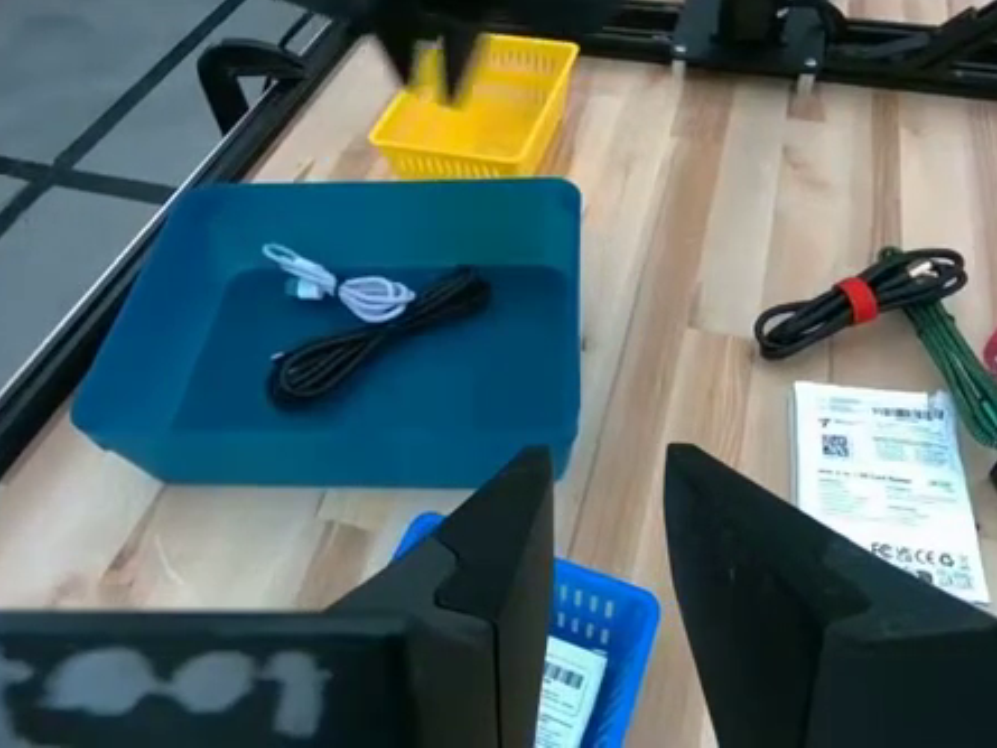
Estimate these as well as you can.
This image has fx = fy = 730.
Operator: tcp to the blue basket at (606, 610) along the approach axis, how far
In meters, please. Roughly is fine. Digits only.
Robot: 0.16
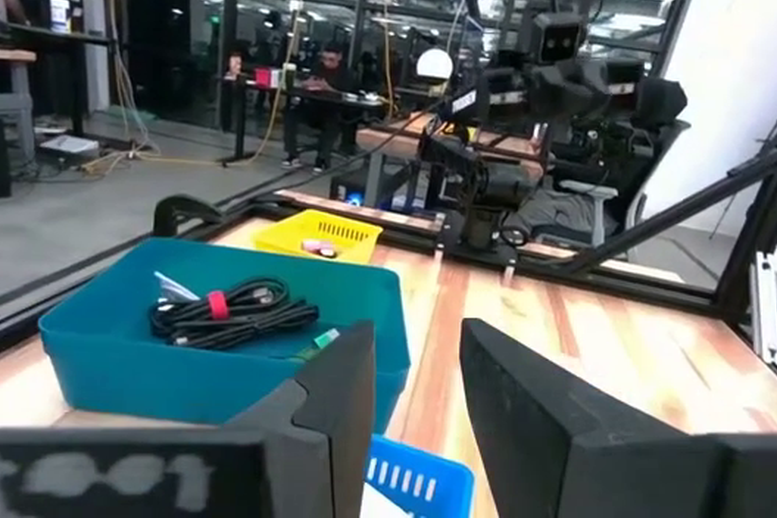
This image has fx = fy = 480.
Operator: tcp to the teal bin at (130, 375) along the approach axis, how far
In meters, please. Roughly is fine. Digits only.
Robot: 0.18
